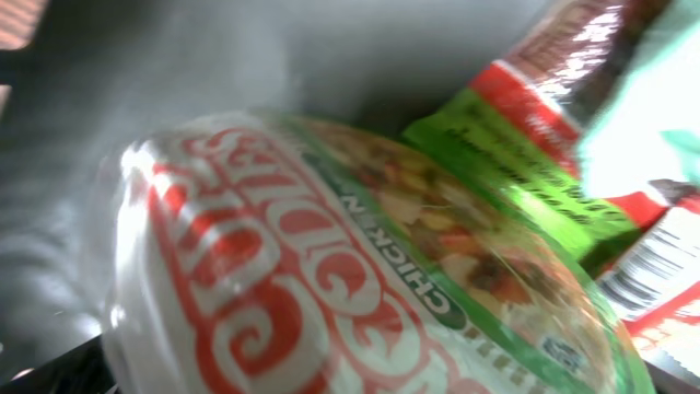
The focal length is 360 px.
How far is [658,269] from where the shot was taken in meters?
0.089

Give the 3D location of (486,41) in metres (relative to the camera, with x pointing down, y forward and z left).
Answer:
(-0.045, 0.101, -0.039)

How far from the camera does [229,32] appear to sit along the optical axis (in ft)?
0.354

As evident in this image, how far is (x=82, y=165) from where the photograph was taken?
0.123m

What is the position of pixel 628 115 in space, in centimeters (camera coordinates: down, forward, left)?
(-1.5, 6.3, -5.0)

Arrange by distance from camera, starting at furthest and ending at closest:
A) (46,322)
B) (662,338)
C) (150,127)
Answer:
(46,322)
(150,127)
(662,338)

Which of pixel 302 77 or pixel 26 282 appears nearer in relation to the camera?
pixel 302 77

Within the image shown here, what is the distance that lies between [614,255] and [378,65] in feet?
0.283

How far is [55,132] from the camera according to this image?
0.379 ft

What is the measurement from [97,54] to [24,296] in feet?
0.335

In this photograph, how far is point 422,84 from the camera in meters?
0.107

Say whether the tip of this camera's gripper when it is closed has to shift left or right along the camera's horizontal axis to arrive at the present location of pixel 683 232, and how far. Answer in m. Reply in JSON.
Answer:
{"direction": "right", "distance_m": 0.080}

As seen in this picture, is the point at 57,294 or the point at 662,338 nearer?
the point at 662,338

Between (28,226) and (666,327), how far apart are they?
0.209m

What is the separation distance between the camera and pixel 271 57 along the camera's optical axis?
109mm

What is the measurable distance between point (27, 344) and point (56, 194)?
0.210 feet

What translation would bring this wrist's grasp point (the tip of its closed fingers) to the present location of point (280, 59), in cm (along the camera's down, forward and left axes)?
(-7.6, 1.4, 2.0)

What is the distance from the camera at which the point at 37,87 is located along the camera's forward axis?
10.5 cm

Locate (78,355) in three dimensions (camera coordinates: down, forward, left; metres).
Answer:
(0.030, 0.067, 0.052)

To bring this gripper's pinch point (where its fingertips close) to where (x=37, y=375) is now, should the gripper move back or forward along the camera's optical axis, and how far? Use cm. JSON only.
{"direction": "back", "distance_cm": 3.5}

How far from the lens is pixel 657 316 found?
0.307ft

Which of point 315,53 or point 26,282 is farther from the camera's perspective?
point 26,282

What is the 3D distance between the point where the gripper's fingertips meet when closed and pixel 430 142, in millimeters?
56

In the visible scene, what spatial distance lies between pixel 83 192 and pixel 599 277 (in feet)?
0.564

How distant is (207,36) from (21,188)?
0.086 meters

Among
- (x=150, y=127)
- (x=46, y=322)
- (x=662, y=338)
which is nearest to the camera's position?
(x=662, y=338)

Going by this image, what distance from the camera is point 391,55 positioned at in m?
0.105
